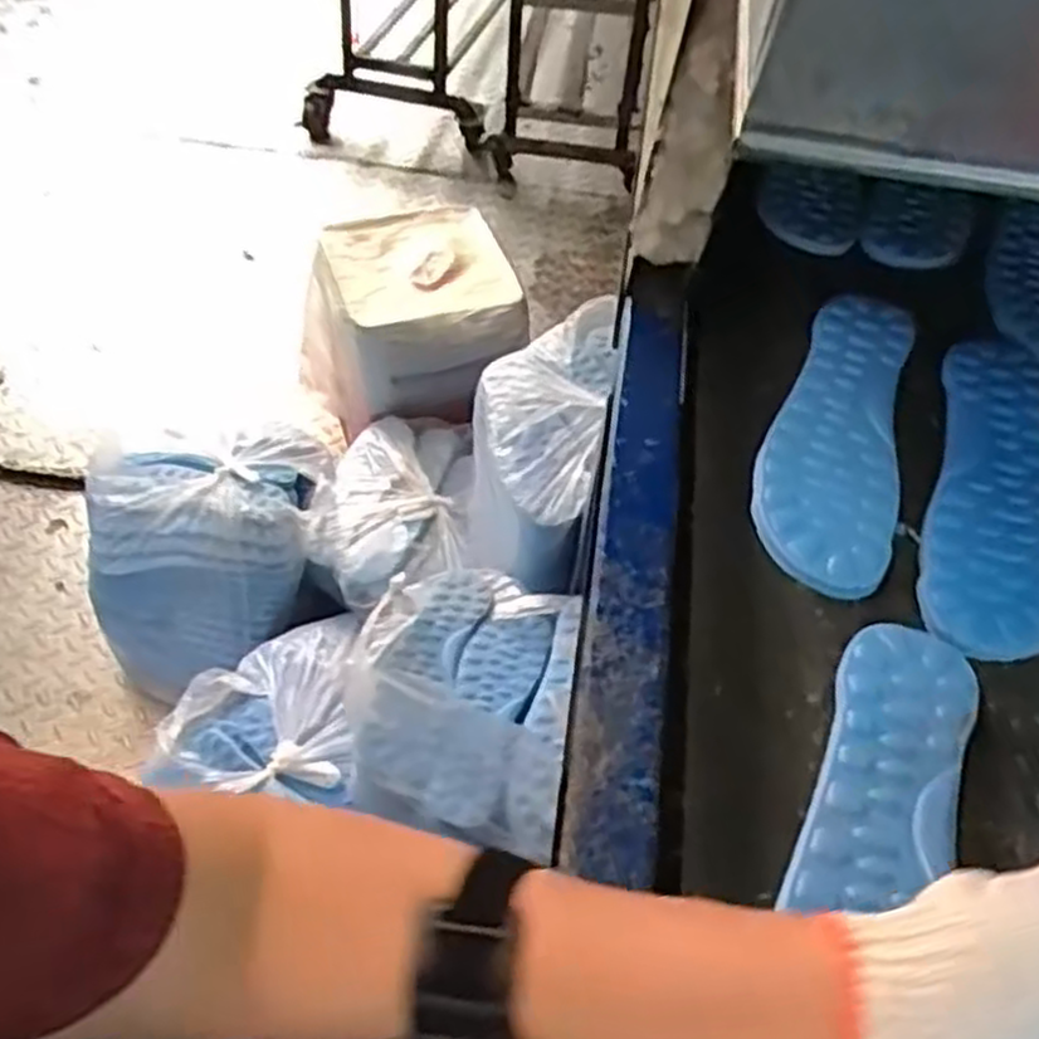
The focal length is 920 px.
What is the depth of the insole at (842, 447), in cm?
59.3
